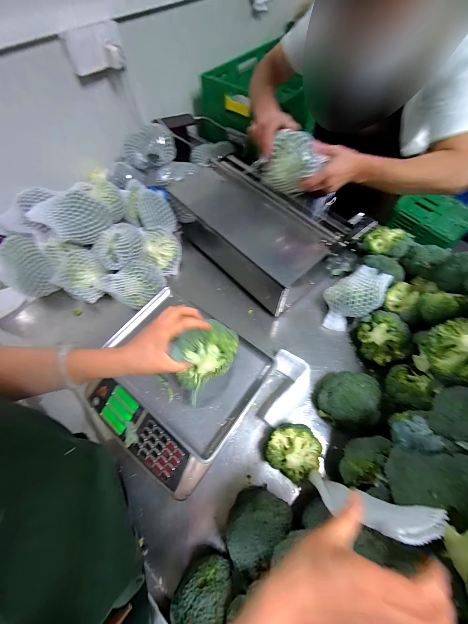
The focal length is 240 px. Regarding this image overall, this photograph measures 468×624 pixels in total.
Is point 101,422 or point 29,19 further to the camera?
point 29,19

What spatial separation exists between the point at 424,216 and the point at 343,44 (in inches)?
49.62

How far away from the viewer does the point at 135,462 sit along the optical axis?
19.97 inches

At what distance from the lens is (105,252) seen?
0.59 meters

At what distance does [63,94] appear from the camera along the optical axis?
0.71m

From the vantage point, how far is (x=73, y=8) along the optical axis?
61.0 cm

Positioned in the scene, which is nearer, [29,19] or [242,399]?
[242,399]

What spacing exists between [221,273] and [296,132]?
1.297 feet

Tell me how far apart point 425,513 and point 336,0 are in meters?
0.83

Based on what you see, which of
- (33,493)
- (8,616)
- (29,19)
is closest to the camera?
(8,616)

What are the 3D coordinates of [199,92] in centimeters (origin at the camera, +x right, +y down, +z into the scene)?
(-13.9, -89.8, 96.7)

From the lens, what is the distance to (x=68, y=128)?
0.77m

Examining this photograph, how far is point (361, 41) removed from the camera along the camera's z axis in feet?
1.74

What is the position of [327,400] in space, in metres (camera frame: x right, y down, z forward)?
(0.208, 0.198, 0.526)

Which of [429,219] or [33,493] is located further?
[429,219]

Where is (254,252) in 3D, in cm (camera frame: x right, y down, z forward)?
(6.5, -19.0, 75.9)

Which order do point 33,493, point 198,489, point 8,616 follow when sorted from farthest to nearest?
point 198,489 > point 33,493 > point 8,616

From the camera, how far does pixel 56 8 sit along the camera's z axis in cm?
62.4

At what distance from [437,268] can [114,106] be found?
104.2 cm

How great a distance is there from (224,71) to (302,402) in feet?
3.73

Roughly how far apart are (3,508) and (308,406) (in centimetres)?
53.9

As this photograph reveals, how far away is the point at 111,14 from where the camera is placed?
2.033 feet

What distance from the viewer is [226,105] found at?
0.90 meters
